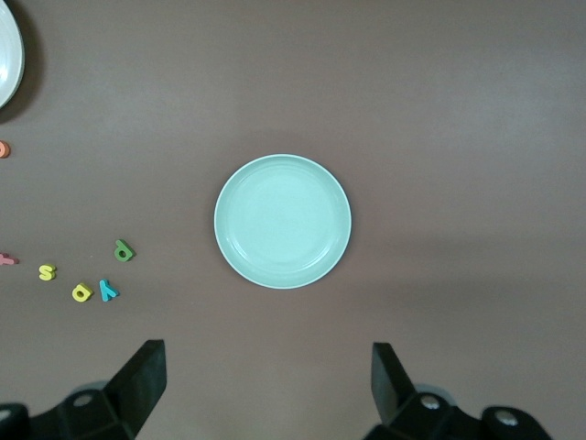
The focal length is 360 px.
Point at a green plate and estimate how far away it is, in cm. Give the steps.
Location: (281, 217)
Edge pixels: (234, 173), (330, 268)
Span in the image = √((330 − 234)² + (268 − 173)²) = 135 px
Actual span ≈ 19.6 cm
Distance from the camera = focal length × actual span / span in the image = 360 × 19.6 / 135 = 52.3 cm
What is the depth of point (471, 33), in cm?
48.9
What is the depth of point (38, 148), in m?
0.517
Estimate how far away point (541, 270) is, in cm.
54.8
